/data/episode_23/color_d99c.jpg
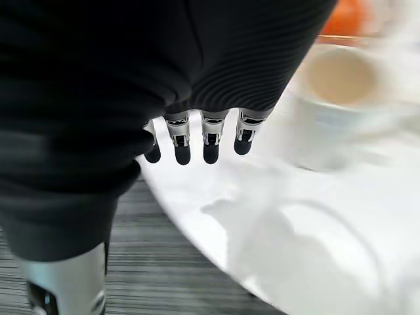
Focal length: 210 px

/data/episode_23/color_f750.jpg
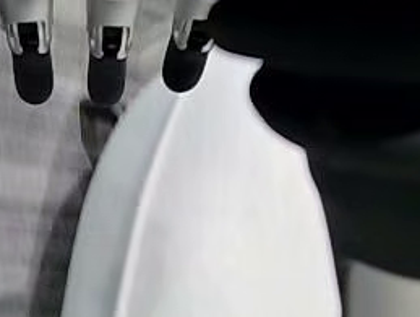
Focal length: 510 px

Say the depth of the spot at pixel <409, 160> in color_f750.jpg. Approx. 2.7 in.
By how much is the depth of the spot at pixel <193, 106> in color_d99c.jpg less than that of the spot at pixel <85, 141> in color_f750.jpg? 23.2 in.
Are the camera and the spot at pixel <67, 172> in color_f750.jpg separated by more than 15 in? Yes.
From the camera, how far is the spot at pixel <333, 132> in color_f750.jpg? Approx. 2.8 in.
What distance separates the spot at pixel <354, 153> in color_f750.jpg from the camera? Approx. 2.8 in.
